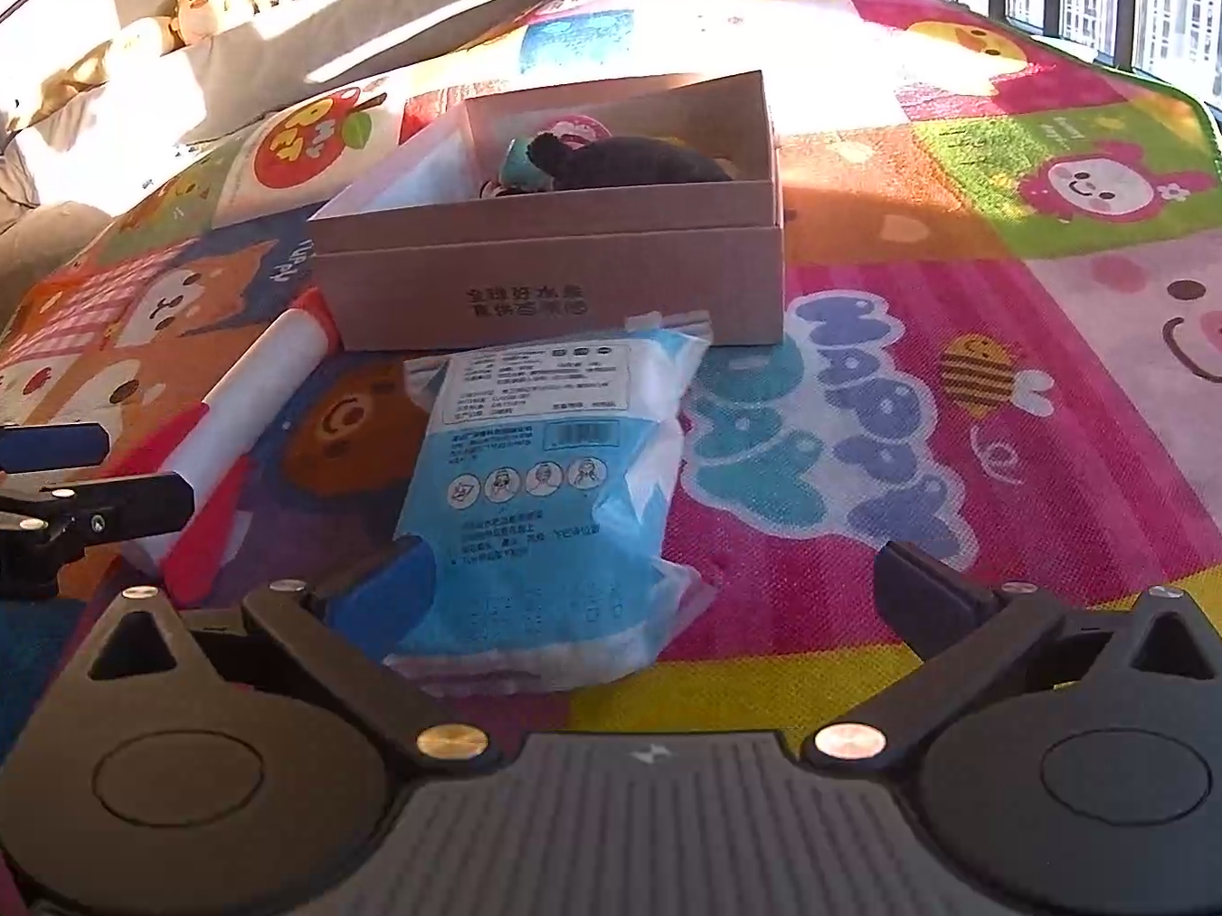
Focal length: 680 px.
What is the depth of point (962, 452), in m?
0.202
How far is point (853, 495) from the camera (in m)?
0.194
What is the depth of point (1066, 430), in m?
0.201
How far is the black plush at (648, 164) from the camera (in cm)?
26.8
